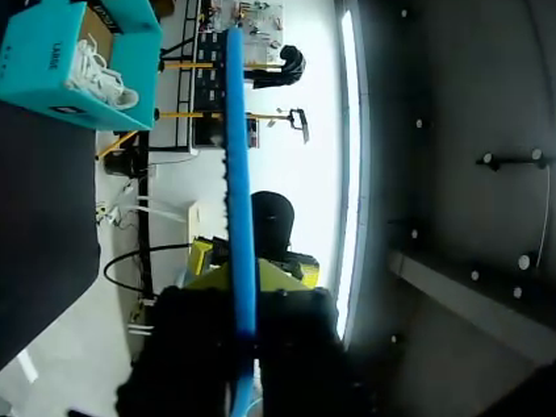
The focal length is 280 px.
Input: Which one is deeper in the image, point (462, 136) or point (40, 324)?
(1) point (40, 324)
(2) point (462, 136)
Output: (2) point (462, 136)
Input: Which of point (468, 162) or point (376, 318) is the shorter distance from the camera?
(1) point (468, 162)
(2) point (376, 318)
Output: (1) point (468, 162)
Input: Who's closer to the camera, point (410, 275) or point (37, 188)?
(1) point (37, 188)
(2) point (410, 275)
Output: (1) point (37, 188)
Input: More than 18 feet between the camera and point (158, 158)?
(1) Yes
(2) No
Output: (2) No
